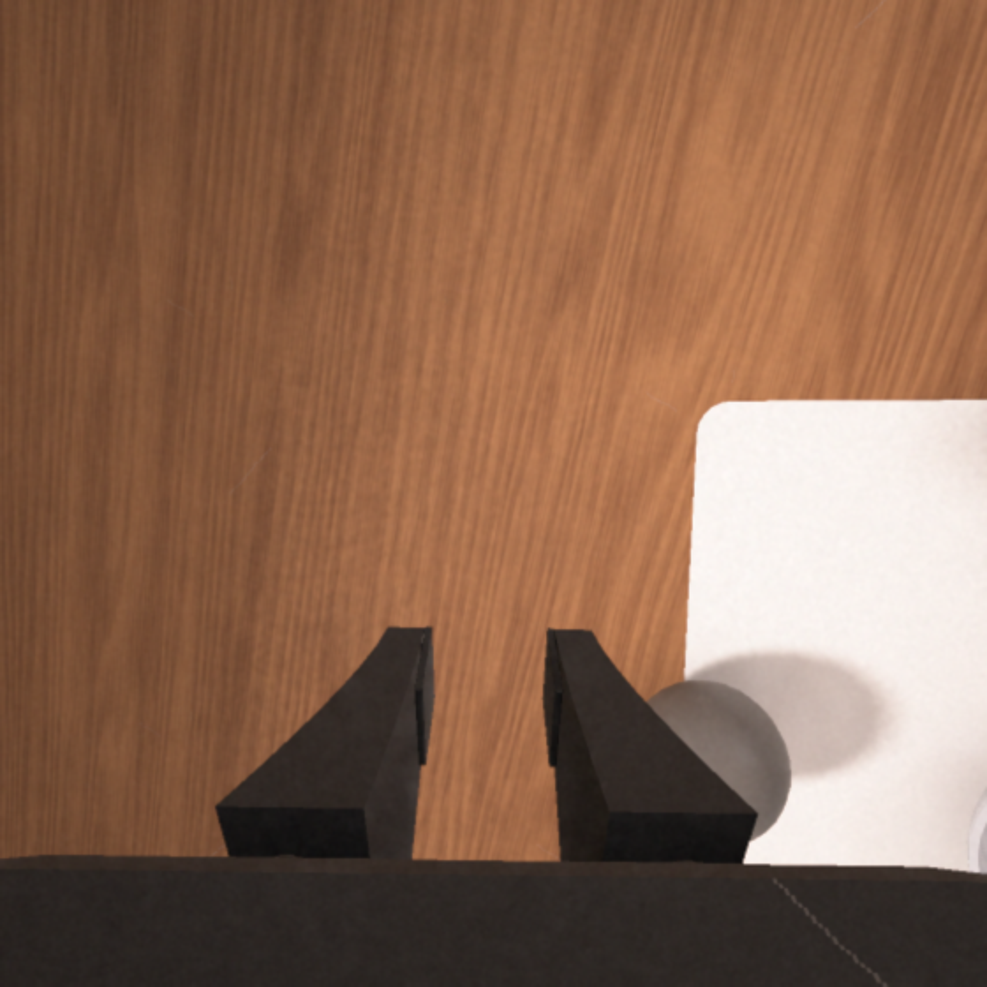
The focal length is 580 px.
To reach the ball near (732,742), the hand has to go right.
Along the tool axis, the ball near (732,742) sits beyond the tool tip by 2.3 in.
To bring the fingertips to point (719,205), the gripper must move 3.2 in to the right, 3.1 in up and 6.0 in forward.
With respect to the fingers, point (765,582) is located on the right.
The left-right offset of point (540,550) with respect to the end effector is 0.8 in to the right.
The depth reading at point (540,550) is 9.7 in.
